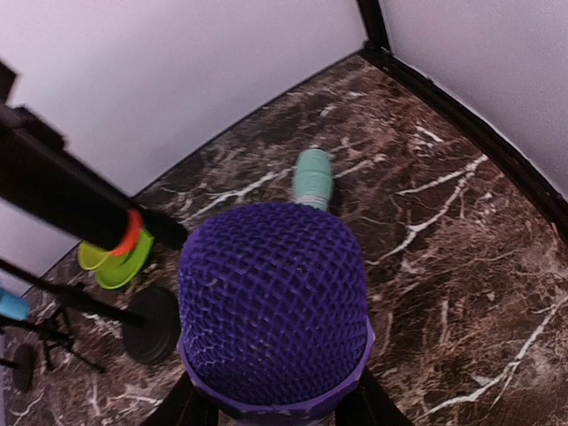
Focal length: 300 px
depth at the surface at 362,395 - 69 mm.
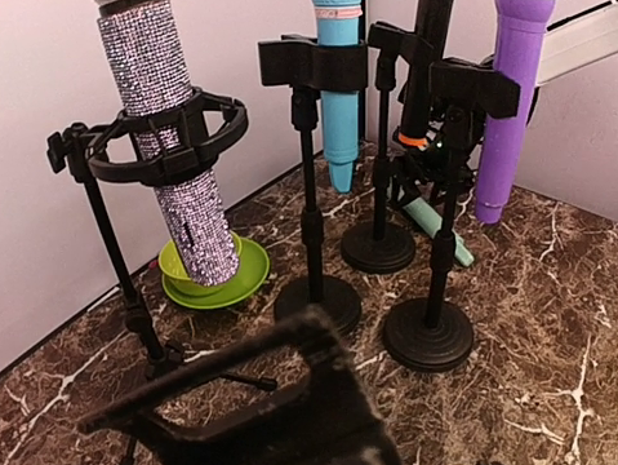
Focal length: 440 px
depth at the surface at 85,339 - 524 mm.
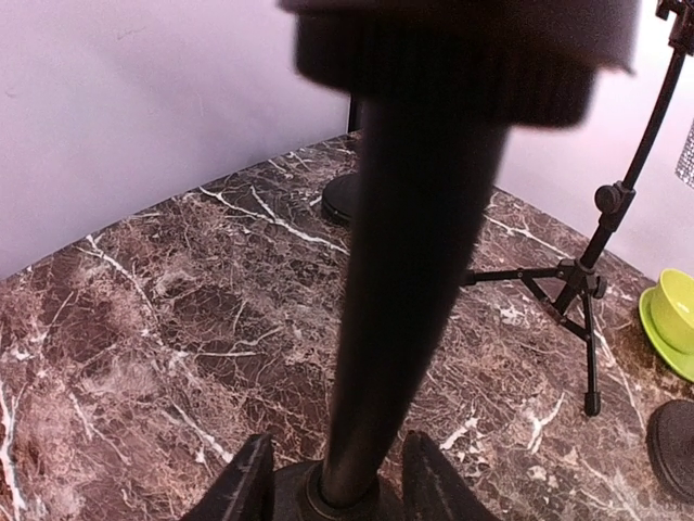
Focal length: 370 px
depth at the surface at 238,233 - 396 mm.
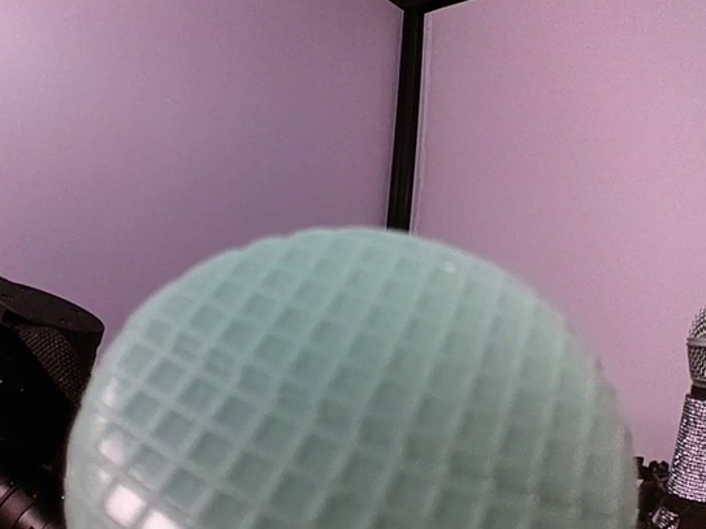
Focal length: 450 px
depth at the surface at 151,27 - 440 mm.
